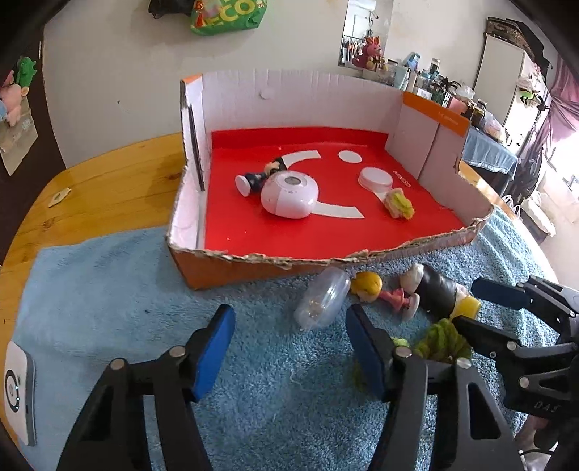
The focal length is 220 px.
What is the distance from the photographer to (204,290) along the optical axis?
138mm

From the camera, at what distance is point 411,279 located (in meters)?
0.14

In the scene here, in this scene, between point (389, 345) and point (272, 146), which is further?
point (272, 146)

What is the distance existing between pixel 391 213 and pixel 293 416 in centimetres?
18.4

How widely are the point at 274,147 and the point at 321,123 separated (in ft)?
0.24

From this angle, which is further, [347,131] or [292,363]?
[347,131]

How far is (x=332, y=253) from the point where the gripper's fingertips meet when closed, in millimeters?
53

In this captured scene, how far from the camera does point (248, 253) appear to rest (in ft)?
0.51

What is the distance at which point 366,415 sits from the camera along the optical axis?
95 millimetres

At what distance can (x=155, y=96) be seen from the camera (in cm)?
78.4

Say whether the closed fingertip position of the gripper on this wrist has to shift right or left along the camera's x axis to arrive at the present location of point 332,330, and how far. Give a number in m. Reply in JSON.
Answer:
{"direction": "right", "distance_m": 0.026}

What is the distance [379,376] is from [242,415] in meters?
0.08

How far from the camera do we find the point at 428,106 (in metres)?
0.20

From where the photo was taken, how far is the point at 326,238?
0.17 m

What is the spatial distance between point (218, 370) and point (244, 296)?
5.8 centimetres

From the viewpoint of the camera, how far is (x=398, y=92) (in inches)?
9.04

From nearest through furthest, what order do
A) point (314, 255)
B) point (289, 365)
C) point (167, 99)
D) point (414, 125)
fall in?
point (289, 365), point (314, 255), point (414, 125), point (167, 99)

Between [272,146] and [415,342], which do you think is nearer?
[415,342]

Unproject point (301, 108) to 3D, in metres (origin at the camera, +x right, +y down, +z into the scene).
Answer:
(0.015, -0.182, 0.242)

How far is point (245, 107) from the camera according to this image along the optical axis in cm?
22.4

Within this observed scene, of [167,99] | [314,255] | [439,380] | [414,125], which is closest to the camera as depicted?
[439,380]

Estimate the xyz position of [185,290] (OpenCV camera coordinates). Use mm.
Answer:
(-70, 26, 136)

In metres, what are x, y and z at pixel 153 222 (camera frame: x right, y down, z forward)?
(-0.129, -0.027, 0.180)

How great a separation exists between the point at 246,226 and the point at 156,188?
0.14m

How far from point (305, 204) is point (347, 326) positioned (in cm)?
9.7

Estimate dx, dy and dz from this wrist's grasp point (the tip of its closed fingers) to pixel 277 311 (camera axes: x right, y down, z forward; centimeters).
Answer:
(-0.7, 0.2, 0.3)

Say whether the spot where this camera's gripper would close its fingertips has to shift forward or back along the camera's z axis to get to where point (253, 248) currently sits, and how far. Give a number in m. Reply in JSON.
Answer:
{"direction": "forward", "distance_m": 0.027}
